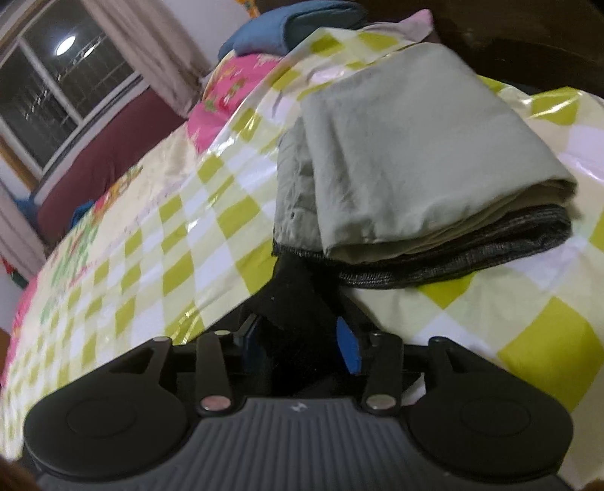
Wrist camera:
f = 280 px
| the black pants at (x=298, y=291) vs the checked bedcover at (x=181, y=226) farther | The checked bedcover. |
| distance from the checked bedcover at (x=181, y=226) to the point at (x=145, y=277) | 0.097 m. |
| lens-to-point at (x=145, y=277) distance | 0.375 m. |
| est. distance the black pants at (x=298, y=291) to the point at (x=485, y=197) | 0.108 m. |
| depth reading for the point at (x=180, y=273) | 0.326 m. |
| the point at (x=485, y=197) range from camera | 0.114 m. |
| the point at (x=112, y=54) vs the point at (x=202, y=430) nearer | The point at (x=202, y=430). |
